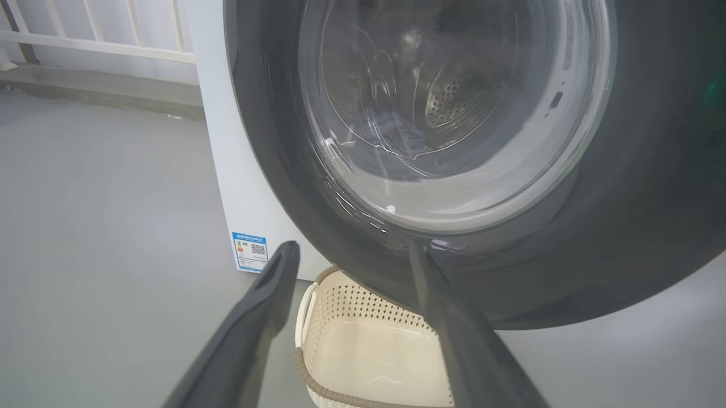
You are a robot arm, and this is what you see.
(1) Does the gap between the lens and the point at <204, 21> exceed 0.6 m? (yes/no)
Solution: No.
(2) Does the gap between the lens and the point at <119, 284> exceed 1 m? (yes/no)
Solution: No.
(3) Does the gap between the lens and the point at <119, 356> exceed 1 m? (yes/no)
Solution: No.
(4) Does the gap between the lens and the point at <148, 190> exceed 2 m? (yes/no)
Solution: No.
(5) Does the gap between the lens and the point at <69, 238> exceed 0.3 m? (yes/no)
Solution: Yes.
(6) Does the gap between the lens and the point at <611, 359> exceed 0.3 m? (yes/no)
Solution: Yes.
